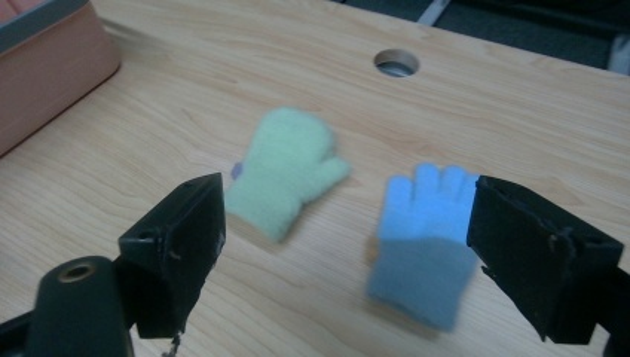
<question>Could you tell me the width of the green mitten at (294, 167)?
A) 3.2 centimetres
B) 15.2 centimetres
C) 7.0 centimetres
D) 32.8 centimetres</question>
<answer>C</answer>
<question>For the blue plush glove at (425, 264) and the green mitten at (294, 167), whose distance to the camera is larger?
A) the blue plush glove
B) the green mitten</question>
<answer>B</answer>
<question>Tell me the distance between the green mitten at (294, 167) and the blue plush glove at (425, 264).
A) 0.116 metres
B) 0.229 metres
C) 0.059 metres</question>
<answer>A</answer>
